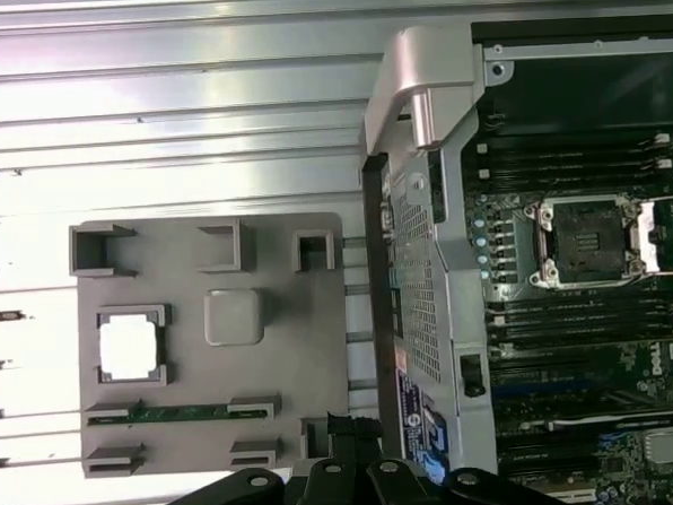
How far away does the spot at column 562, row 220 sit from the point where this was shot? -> 369 millimetres
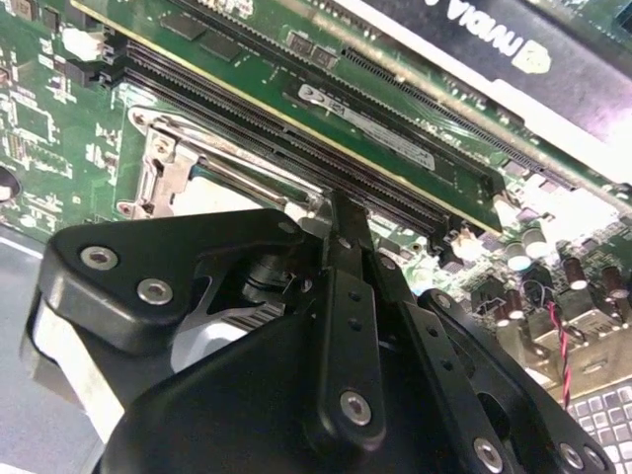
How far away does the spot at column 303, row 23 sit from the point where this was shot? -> 121 millimetres
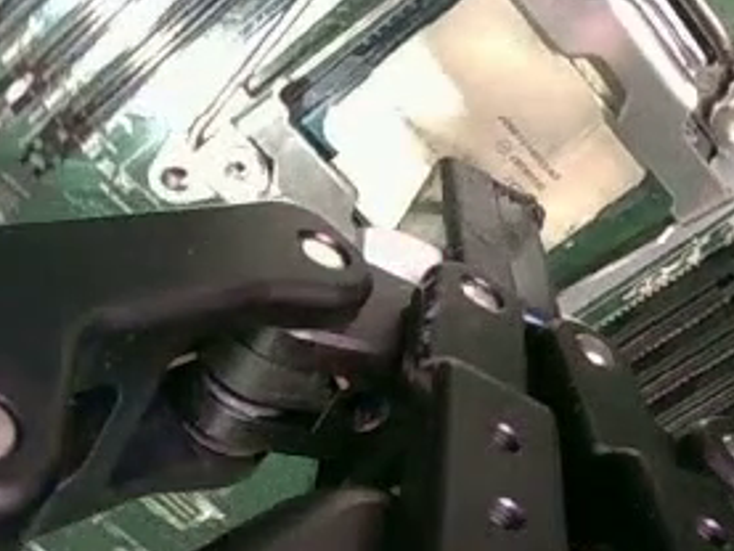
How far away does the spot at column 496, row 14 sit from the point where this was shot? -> 164 millimetres
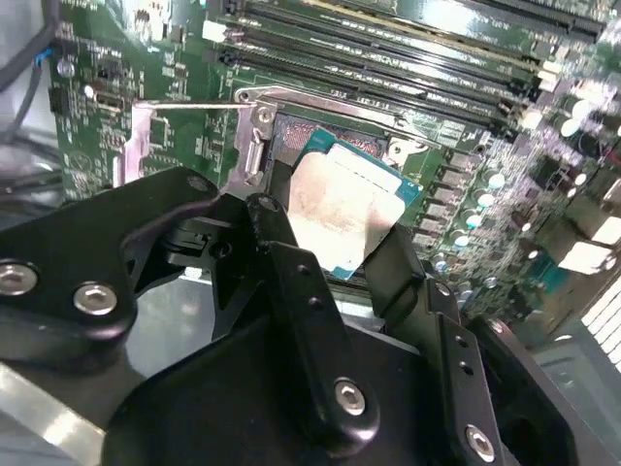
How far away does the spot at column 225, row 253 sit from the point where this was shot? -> 114 millimetres
